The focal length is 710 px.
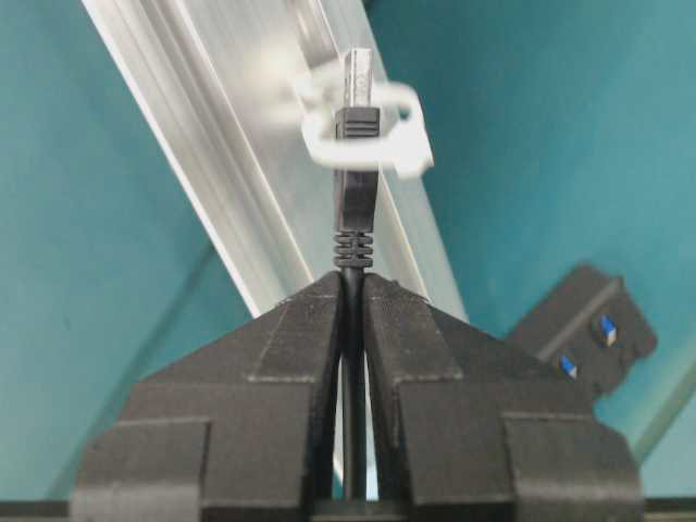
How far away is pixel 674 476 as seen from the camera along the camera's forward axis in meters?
0.355

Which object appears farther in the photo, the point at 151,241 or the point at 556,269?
the point at 556,269

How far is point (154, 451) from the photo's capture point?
0.069 meters

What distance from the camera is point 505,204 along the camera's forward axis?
251 millimetres

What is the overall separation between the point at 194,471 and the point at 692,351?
1.003ft

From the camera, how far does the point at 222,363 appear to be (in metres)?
0.093

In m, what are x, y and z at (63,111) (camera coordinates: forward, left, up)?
(0.184, 0.073, 0.042)

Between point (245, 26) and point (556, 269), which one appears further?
point (556, 269)

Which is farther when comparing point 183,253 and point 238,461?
point 183,253

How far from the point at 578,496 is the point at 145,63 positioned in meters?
0.132

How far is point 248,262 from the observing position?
0.188 meters

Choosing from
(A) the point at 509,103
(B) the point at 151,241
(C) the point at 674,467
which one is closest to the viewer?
(B) the point at 151,241

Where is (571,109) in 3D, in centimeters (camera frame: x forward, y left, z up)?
(24.3, -7.8, 5.6)

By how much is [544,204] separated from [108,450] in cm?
21.4

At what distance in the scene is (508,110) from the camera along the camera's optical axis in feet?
0.770

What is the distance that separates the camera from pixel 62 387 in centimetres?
21.7

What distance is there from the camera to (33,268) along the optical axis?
198 mm

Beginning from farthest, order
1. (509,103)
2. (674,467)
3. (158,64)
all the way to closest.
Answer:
(674,467), (509,103), (158,64)

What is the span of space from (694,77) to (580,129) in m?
0.049

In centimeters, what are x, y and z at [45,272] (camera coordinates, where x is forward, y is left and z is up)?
(20.0, 8.4, 0.0)

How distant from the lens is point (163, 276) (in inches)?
8.40

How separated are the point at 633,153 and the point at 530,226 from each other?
4.7cm

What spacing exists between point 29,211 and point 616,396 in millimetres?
250
